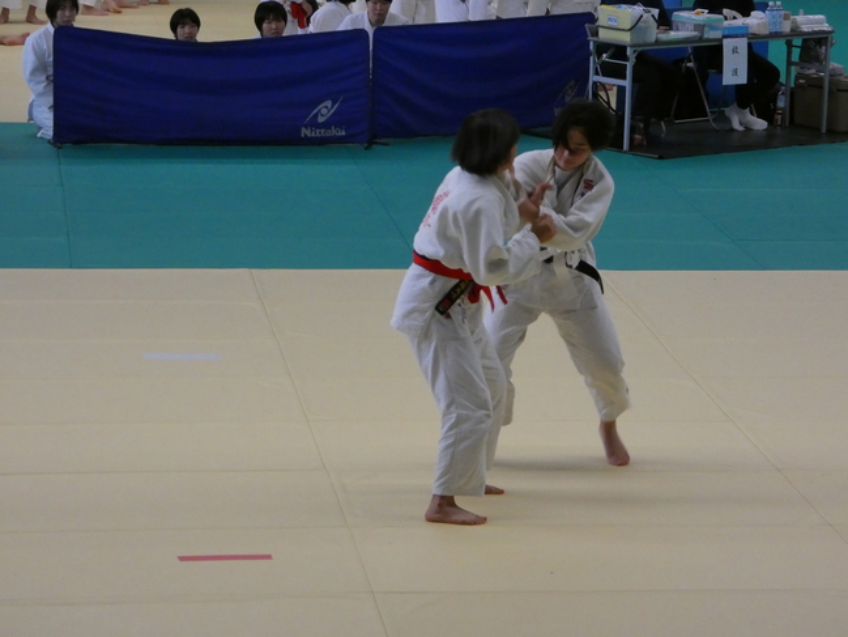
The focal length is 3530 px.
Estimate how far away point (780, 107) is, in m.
24.191
